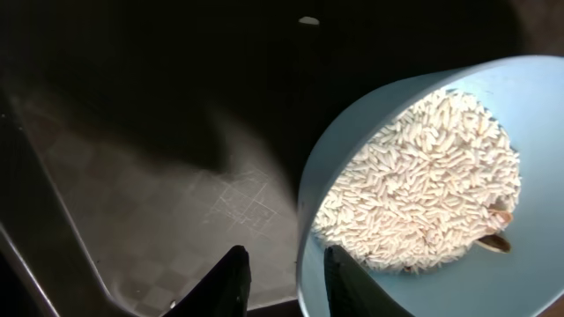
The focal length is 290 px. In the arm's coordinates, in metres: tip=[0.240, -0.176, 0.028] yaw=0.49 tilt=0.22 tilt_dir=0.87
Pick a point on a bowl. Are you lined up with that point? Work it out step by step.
Bowl: at (494, 284)
Going straight down, the gripper lands at: (265, 205)
Error right in the image ≈ 0.098 m
Error up in the image ≈ -0.031 m
Image right, in the arm's axes = (cos(yaw), sin(yaw)) = (cos(0.49), sin(0.49)) = (0.882, 0.471)
Image up, in the arm's axes = (-sin(yaw), cos(yaw)) = (-0.471, 0.882)
Move = error right · image right + error up · image up = 0.098 · (0.882, 0.471) + (-0.031) · (-0.471, 0.882) = (0.101, 0.019) m
Target = tip + move = (0.240, -0.176) + (0.101, 0.019) = (0.341, -0.157) m
Distance to move = √(0.101² + 0.019²) = 0.103 m
Lined up (within 0.02 m)? 0.103 ≥ 0.02, so no
